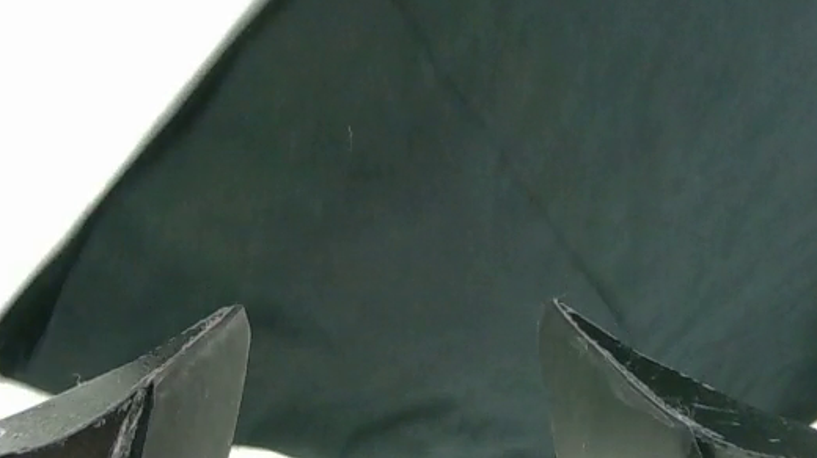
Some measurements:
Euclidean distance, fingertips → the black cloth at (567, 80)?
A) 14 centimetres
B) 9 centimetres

A) 14 centimetres

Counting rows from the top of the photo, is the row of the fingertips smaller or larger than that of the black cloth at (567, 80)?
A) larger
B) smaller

A) larger

